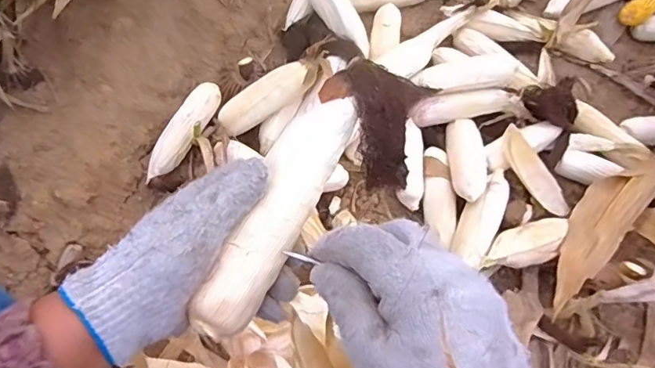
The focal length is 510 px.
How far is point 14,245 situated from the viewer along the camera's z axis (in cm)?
73.0

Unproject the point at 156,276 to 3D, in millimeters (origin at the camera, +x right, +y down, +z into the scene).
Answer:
(-103, 56, 298)

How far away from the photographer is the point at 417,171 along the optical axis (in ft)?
2.935

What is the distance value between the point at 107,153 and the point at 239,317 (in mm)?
613

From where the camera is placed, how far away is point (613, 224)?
2.932ft

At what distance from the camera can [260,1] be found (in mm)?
1001

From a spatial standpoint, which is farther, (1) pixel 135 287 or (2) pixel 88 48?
(2) pixel 88 48

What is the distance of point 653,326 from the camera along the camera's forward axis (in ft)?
3.024

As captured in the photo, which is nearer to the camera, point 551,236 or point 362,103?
point 362,103

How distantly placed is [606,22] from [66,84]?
1.091 metres

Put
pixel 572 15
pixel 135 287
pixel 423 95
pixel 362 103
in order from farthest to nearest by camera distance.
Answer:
pixel 572 15, pixel 423 95, pixel 362 103, pixel 135 287

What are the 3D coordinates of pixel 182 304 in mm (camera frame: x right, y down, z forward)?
(-93, 76, 319)

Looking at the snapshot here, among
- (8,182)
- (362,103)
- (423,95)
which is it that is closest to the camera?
(362,103)

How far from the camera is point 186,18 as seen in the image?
0.936m

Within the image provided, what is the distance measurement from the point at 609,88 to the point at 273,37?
0.681 meters

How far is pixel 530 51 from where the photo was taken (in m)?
1.075

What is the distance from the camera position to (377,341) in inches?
11.19

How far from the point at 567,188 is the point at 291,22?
59.8 centimetres

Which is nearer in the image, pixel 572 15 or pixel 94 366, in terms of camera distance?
pixel 94 366

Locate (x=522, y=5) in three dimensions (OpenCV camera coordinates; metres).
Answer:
(0.408, -0.384, 1.136)

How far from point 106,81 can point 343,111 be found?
25.57 inches

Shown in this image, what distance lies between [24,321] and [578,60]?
3.626 ft

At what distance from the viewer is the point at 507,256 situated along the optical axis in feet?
2.700
